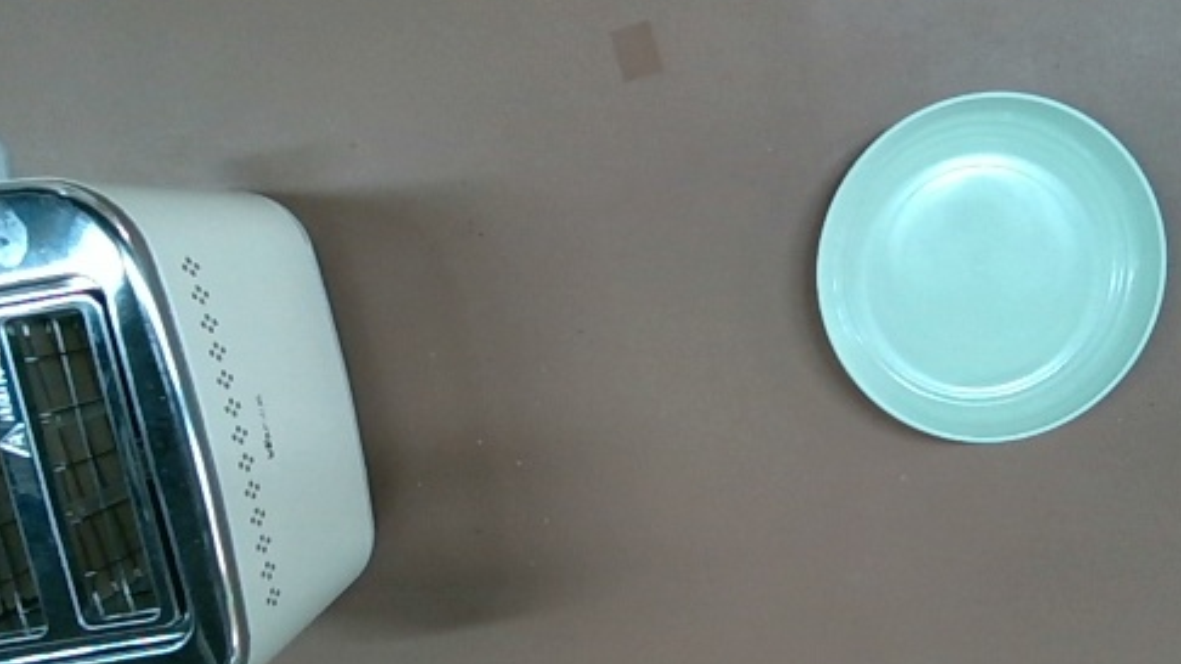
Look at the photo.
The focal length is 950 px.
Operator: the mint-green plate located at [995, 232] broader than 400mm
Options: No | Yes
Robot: No
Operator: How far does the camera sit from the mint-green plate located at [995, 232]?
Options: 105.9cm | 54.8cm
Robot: 54.8cm
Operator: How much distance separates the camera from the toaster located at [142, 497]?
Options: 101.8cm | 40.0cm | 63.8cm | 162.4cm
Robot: 40.0cm
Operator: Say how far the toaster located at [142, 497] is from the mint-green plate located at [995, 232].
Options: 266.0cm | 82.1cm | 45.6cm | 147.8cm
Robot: 45.6cm
